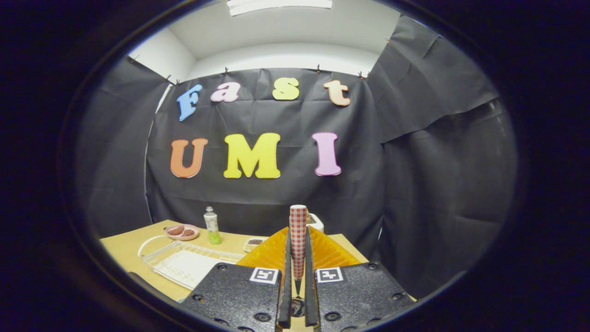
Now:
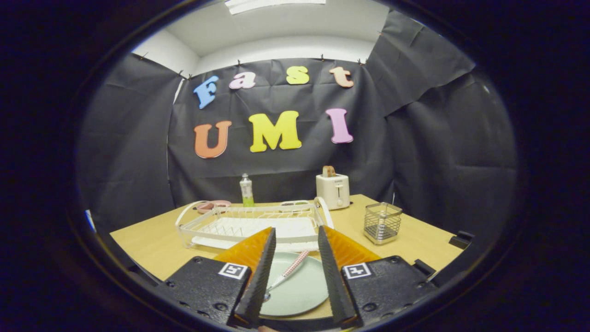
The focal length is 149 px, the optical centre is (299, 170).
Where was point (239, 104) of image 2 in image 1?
[218, 120]
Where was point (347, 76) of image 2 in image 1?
[344, 92]
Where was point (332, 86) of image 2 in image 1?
[324, 104]
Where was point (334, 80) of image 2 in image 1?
[328, 96]
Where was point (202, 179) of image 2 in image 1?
[175, 198]
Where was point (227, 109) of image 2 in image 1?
[205, 124]
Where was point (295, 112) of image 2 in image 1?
[276, 135]
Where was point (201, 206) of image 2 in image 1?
[171, 228]
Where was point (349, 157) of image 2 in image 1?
[334, 191]
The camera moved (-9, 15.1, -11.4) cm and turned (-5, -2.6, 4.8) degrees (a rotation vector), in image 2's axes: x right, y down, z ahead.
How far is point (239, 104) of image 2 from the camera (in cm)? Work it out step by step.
In image 1: (218, 120)
Lens distortion: too large to triangulate
Depth by eye ≈ 91.7 cm
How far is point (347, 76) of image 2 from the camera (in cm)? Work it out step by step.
In image 1: (344, 92)
Lens distortion: too large to triangulate
Depth by eye ≈ 100.0 cm
